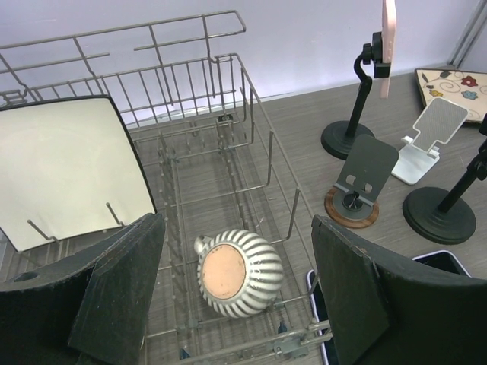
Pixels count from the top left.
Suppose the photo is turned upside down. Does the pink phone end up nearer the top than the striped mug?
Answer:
no
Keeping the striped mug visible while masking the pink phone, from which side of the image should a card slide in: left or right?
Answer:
right
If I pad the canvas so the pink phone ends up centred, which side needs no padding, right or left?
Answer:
left
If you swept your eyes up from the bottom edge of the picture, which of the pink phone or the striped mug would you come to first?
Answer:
the striped mug
